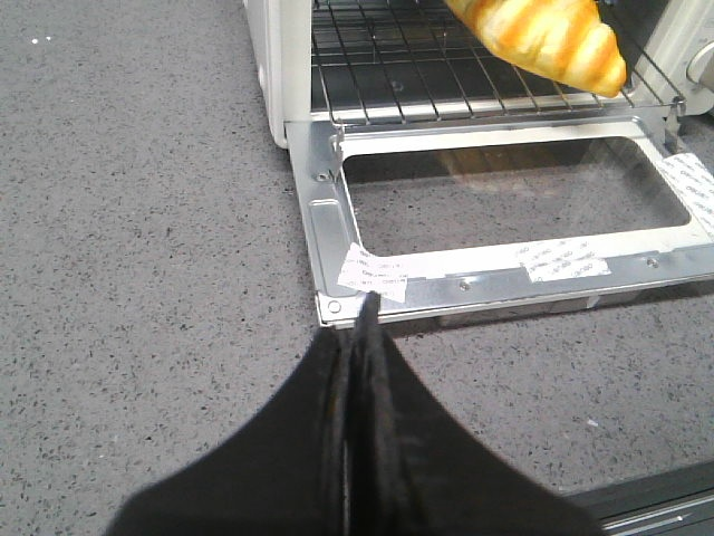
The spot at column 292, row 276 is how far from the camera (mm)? 341 mm.
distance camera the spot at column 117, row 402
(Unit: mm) 280 mm.
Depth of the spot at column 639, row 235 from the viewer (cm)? 34.2 cm.
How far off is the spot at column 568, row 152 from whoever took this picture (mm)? 443 mm.
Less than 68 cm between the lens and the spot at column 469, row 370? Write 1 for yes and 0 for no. 1
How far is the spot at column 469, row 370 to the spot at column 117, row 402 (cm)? 18.7 cm.
